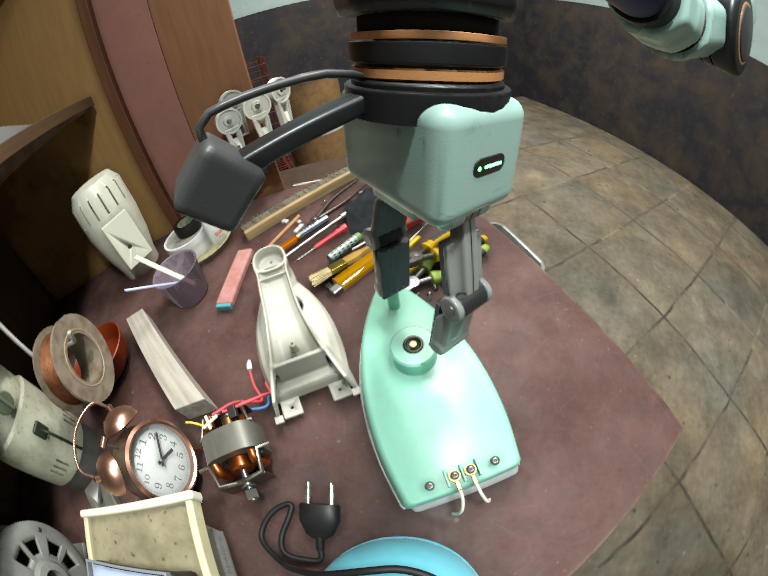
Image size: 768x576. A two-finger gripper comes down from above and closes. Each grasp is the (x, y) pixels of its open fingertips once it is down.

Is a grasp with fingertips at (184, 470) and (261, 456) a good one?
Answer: No

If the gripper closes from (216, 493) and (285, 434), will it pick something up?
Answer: Yes

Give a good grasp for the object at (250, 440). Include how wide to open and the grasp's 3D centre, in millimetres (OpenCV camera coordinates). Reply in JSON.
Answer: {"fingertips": [[201, 445], [286, 449]], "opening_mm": 90, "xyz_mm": [-126, 141, 235]}

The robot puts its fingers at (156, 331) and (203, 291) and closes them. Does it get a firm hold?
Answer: No

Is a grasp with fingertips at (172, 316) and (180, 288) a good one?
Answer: Yes

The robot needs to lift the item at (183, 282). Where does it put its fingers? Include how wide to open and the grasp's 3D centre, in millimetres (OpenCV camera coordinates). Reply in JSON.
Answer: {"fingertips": [[170, 310], [212, 274]], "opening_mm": 76, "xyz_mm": [-257, 6, 369]}

